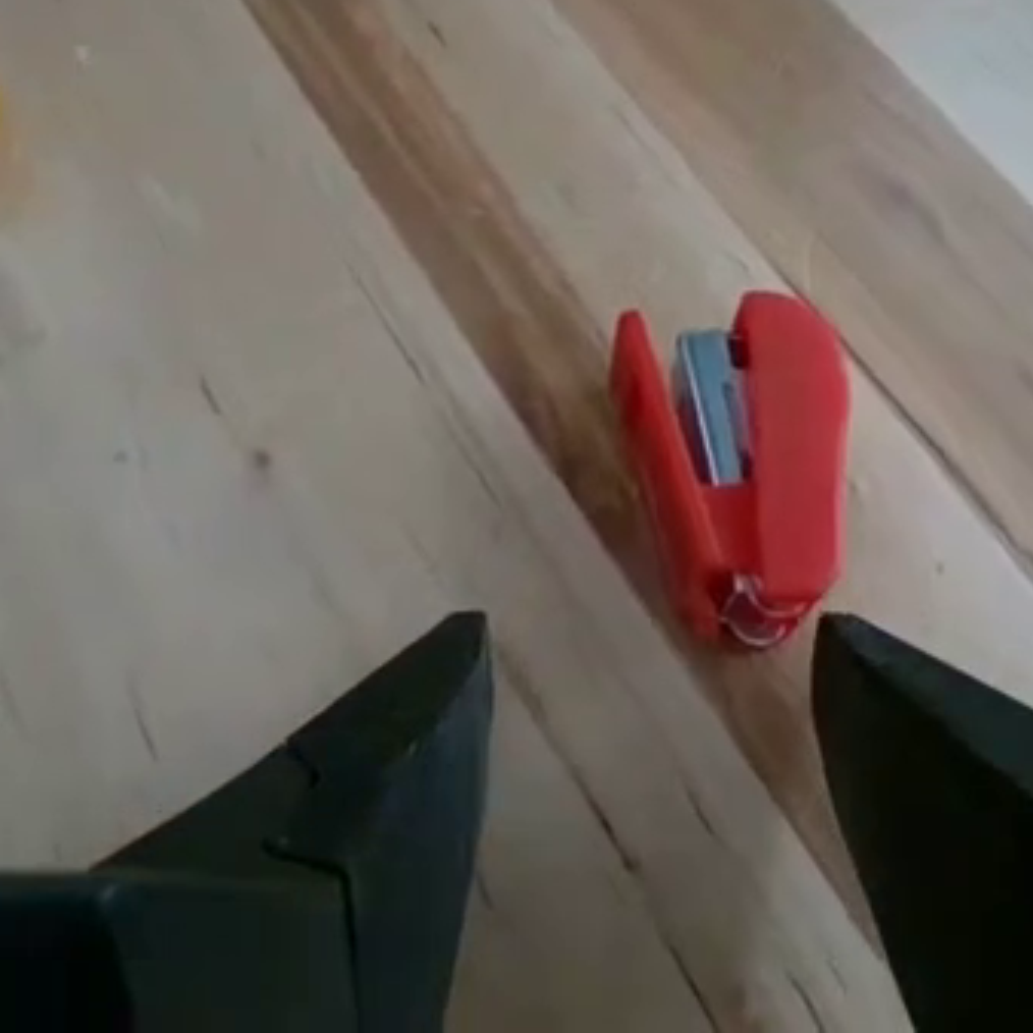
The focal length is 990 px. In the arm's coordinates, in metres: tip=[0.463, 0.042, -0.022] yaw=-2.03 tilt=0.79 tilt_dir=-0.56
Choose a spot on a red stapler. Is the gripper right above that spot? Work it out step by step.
Red stapler: pixel (735, 456)
Spot straight below the gripper: (656, 671)
Gap right in the picture ≈ 0.006 m
Gap up in the picture ≈ 0.020 m
Picture right, in the arm's axes = (cos(yaw), sin(yaw)) = (cos(-2.03), sin(-2.03)) = (-0.443, -0.896)
Picture up, in the arm's axes = (-sin(yaw), cos(yaw)) = (0.896, -0.443)
Move = gap right * picture right + gap up * picture up = 0.006 * (-0.443, -0.896) + 0.020 * (0.896, -0.443) = (0.015, -0.014) m
New position = tip + move = (0.463, 0.042) + (0.015, -0.014) = (0.478, 0.028) m
Distance to move = sqrt(0.015^2 + (-0.014)^2) = 0.021 m
Lined up (within 0.02 m)? 0.021 >= 0.02, so no
